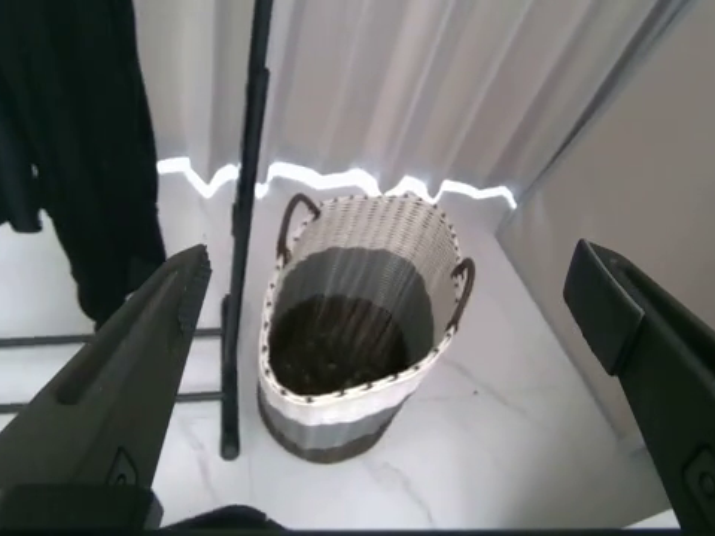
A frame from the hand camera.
Could you check which is nearer to the camera, the spot at pixel 61,91 or the spot at pixel 642,472?
Answer: The spot at pixel 61,91.
Could you check which is nearer to the camera, the spot at pixel 304,75 or the spot at pixel 273,182?
Answer: The spot at pixel 304,75.
I'd like the distance from the camera to the spot at pixel 584,367. Give it in feet.
Answer: 4.6 feet.
What's the camera's distance to the spot at pixel 253,300? Give it in feet.
Answer: 4.3 feet.
The spot at pixel 595,225 — depth? Give it in feet.
Answer: 4.6 feet.
I want to know how far the spot at pixel 61,91 is from the spot at pixel 253,300. Give it in feet.
Answer: 2.7 feet.
